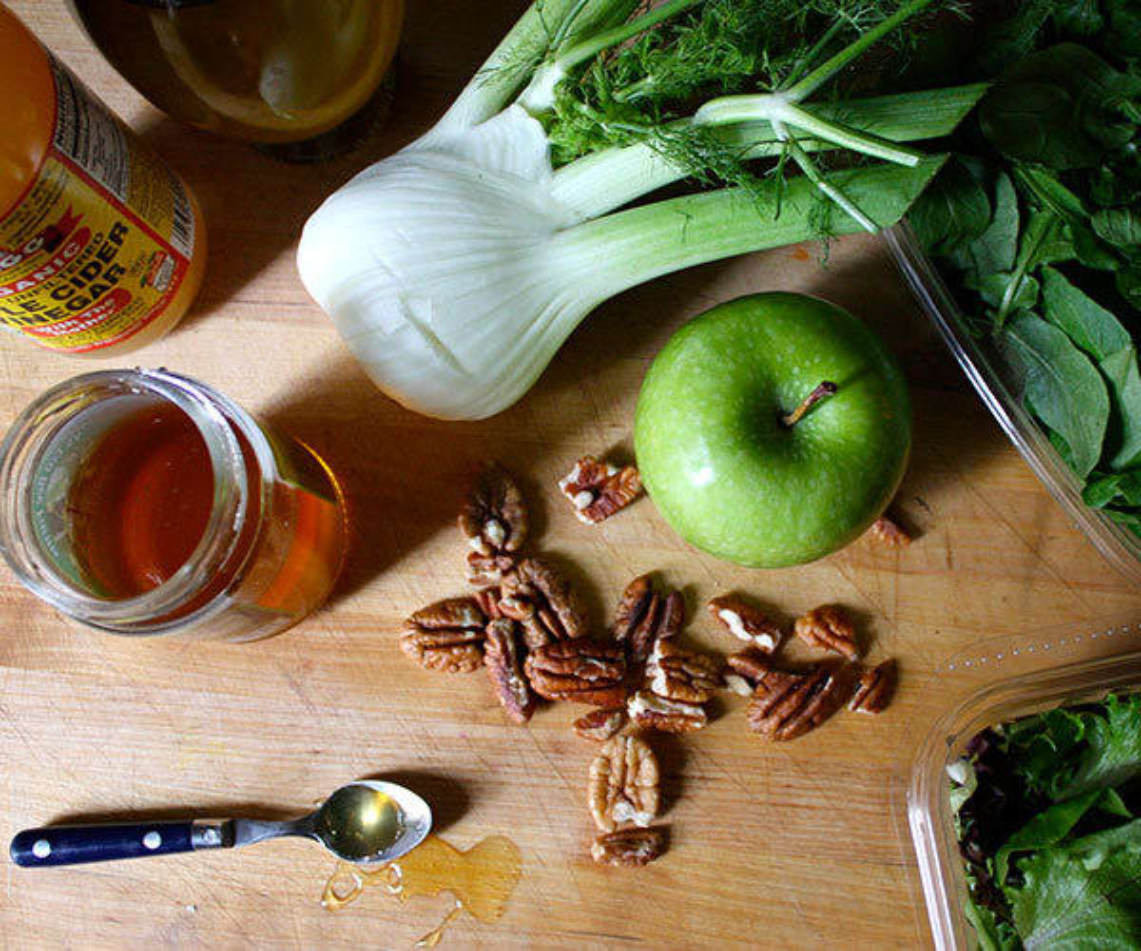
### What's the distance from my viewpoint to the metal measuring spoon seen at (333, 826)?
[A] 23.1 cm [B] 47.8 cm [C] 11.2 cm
B

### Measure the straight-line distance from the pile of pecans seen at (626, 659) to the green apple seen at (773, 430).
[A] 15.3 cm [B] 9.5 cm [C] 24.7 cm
B

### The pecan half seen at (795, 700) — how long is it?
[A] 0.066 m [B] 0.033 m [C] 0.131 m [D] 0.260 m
B

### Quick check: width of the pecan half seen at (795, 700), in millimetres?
21 mm

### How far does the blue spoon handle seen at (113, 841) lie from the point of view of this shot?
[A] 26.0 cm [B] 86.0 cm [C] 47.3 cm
C

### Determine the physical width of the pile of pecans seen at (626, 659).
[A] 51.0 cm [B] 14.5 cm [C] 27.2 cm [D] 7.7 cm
B

